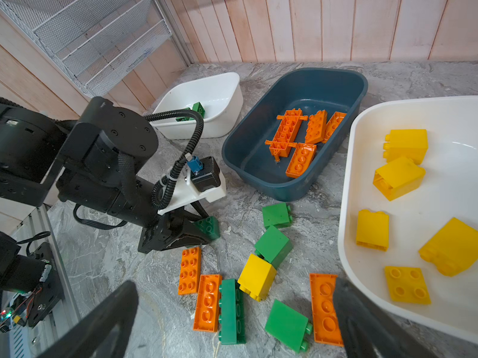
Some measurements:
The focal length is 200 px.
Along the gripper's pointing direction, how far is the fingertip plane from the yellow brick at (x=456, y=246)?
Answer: About 0.083 m.
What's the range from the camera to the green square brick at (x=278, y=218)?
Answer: Approximately 0.299 m.
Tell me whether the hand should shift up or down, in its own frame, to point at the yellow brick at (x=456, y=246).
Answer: It's down in the gripper's frame.
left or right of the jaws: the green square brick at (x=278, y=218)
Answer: From what I can see, right.
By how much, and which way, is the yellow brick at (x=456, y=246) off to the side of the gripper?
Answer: Maybe 0.221 m right.
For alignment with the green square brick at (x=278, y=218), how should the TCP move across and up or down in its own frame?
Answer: You'd move 0.070 m right and 0.100 m down.
